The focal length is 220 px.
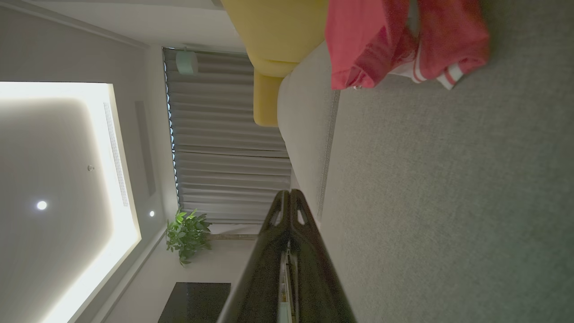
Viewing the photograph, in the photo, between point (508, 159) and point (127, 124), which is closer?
point (508, 159)

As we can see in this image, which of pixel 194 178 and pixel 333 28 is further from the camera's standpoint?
pixel 194 178

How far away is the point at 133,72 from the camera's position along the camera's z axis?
2854 mm

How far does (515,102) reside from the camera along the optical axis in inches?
4.04

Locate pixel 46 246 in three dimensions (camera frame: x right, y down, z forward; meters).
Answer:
(-2.292, 0.634, 1.993)

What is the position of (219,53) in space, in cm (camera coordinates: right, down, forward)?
(-98.4, -180.5, 314.9)

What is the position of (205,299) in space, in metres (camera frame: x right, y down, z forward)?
(-0.970, 1.424, 2.594)

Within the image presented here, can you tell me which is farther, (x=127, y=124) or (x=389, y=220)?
(x=127, y=124)

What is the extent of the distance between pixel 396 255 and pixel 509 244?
8.7 centimetres

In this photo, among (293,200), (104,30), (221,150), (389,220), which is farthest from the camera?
(221,150)

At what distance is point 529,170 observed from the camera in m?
0.097

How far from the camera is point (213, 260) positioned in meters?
3.295

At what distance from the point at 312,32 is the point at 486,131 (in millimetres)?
725

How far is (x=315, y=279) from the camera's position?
6.2 cm

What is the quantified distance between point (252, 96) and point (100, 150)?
2101mm

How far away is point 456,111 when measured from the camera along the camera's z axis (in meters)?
0.135

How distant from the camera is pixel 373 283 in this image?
21.5 centimetres

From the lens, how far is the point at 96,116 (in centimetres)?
247.3

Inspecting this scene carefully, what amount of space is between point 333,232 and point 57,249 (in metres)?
3.033

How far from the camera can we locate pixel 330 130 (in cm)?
56.0

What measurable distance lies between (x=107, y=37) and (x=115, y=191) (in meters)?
1.842

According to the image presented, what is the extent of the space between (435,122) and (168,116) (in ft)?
12.663

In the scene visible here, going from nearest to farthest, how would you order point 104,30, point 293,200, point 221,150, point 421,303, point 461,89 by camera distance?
point 293,200 → point 461,89 → point 421,303 → point 104,30 → point 221,150
